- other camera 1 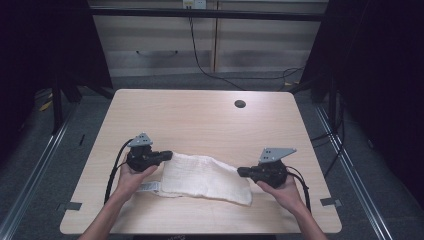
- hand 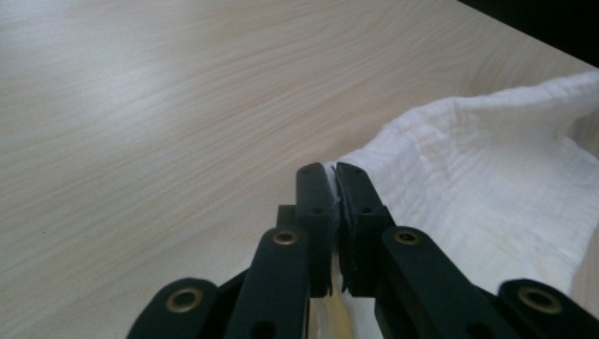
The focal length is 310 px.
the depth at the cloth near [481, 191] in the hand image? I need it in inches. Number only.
7.9
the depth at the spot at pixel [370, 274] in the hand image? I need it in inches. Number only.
3.0
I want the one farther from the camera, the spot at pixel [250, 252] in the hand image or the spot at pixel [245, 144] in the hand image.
spot at pixel [245, 144] in the hand image
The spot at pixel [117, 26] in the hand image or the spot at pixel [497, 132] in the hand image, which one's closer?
spot at pixel [497, 132] in the hand image
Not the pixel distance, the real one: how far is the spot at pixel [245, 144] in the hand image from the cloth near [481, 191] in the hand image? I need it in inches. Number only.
6.2
